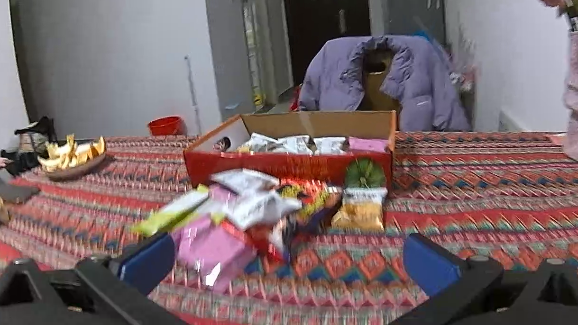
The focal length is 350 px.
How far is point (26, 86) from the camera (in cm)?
360.7
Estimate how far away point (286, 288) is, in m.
0.332
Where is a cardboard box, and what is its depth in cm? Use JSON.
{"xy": [203, 160], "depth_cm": 54.0}
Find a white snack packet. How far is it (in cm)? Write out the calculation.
Pixel: (255, 209)
Opposite edges: (226, 215), (300, 201)
Span in pixels = √((300 − 226)² + (215 − 201)²) = 75 px
Physical span ≈ 8.7 cm
Distance = focal length × physical span ÷ span in pixels = 350 × 8.7 ÷ 75 = 40.6 cm
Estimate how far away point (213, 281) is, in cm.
33.6
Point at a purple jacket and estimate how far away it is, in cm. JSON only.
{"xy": [416, 81], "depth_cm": 120.1}
